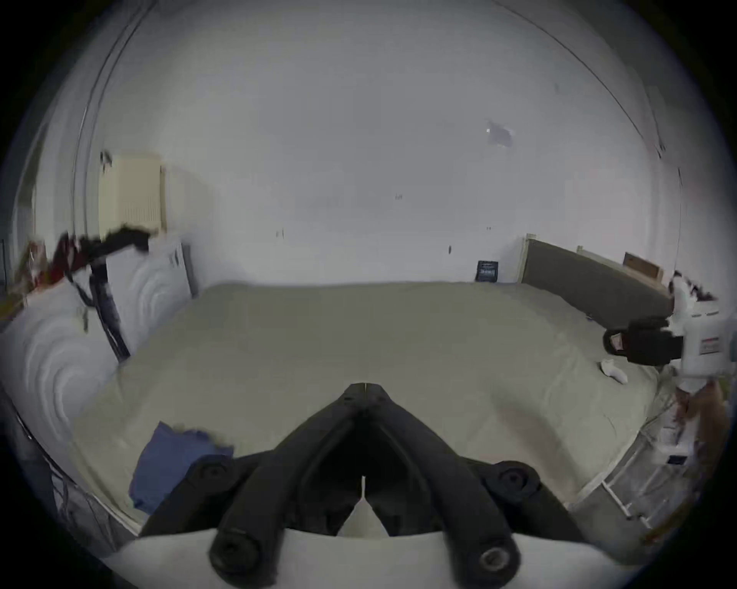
[INFO] farther from camera (the surface at 211,204 vs the surface at 478,221): The surface at 478,221.
[INFO] the surface at 192,302 camera range: 33.5 in.
[INFO] the surface at 302,170 depth: 38.8 in.
[INFO] range to the surface at 476,303: 38.5 in.
[INFO] camera depth of the surface at 447,162: 40.8 in.
[INFO] camera range to the surface at 204,173: 35.1 in.
